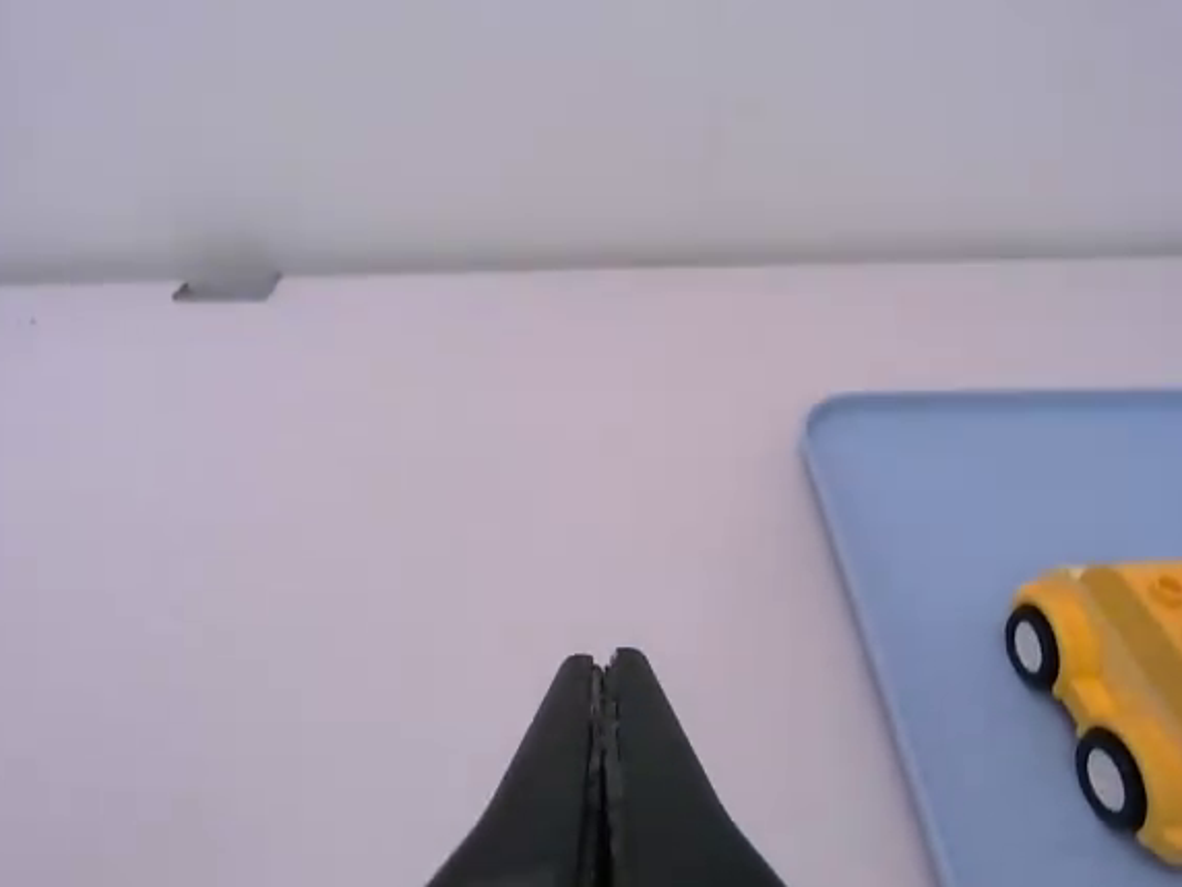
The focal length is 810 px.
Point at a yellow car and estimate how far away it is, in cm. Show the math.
Pixel: (1158, 712)
Edge pixels: (1132, 565), (1132, 832)
Apparent size = 832 - 565 = 267 px
Real size ≈ 7.9 cm
Distance = focal length × real size / apparent size = 810 × 7.9 / 267 = 24.0 cm
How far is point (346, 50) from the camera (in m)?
0.499
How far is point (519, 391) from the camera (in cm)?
44.5
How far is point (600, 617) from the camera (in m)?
0.319
